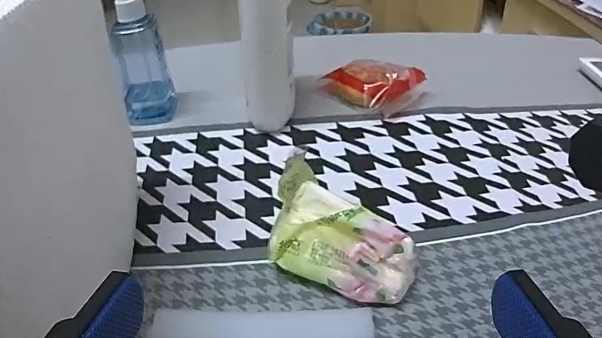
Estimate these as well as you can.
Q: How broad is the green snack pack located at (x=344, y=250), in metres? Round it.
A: 0.05
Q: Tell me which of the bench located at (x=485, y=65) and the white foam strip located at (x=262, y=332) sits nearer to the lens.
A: white foam strip
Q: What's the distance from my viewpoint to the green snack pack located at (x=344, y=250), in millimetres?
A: 201
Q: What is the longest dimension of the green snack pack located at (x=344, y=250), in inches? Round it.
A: 3
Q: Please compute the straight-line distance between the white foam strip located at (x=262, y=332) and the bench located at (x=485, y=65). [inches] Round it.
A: 14
